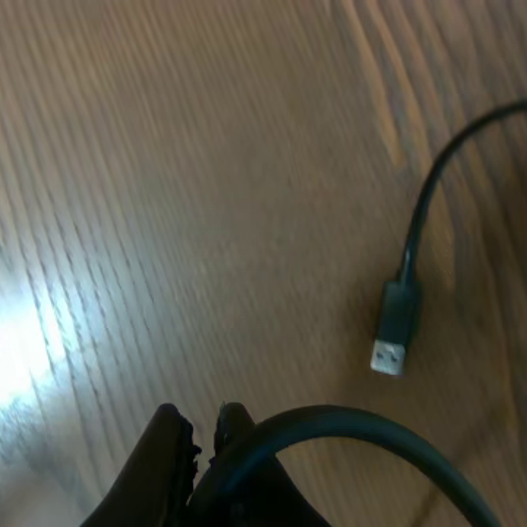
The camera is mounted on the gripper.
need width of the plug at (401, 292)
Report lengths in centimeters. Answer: 1.6 centimeters
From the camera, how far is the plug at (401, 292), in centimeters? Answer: 20.8 centimeters
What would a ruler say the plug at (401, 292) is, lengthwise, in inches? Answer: 1.6 inches
